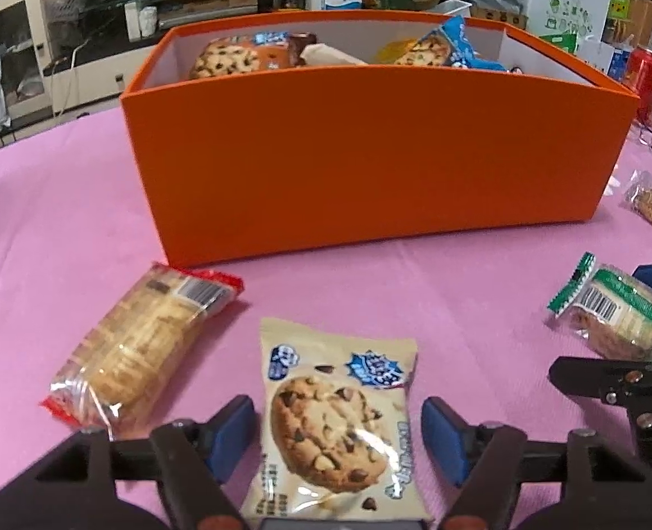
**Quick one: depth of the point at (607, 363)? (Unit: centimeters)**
Around 14.2 cm.

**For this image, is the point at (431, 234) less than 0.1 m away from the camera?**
Nope

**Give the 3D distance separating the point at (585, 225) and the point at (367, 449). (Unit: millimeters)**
The distance is about 235 mm.

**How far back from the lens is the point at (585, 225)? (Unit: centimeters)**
26.0 cm, roughly.

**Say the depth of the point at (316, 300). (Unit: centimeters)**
Maybe 20.8 cm.

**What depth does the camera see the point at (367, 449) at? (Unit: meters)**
Estimated at 0.130 m.

